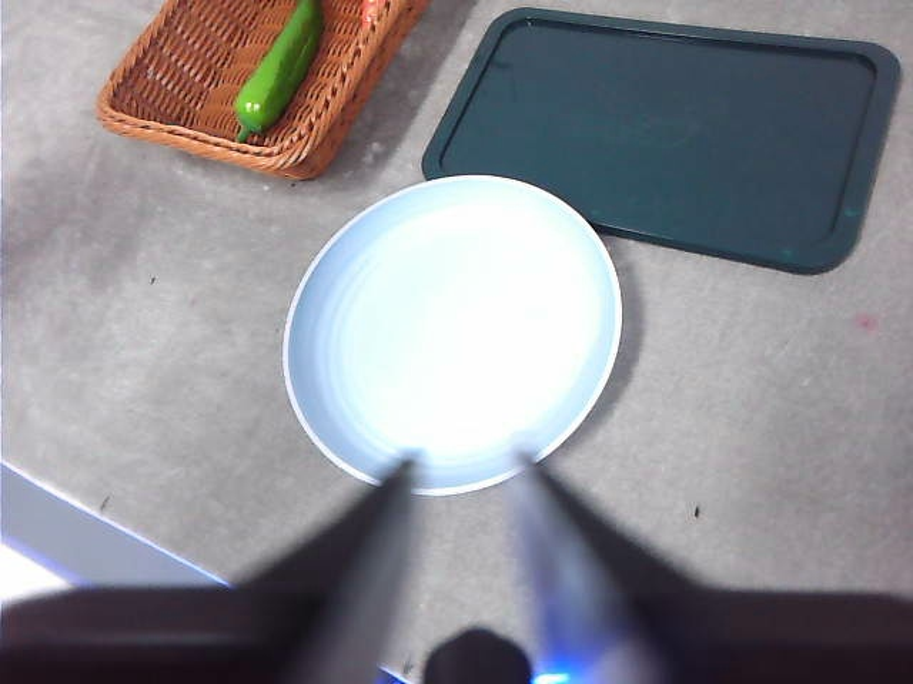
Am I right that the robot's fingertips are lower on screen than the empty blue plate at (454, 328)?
yes

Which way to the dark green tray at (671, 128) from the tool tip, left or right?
right

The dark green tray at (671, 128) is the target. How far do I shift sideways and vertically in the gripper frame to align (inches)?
right: 5.0, up: 1.9

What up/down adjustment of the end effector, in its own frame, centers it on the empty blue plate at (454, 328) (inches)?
down: 2.5

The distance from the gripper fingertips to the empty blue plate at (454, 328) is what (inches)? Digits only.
10.7

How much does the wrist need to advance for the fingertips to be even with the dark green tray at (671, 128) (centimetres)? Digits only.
32.4

